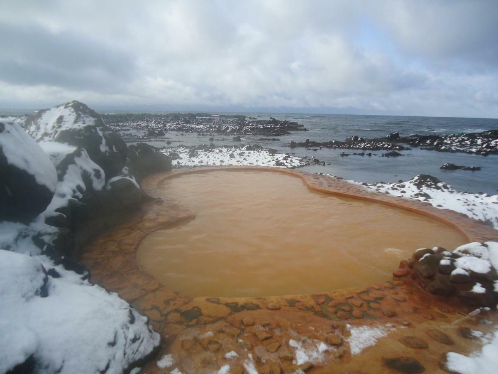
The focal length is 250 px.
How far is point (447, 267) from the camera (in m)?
3.434
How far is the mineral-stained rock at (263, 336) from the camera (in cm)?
256.4
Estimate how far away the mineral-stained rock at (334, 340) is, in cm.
253.5
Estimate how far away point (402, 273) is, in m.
3.760
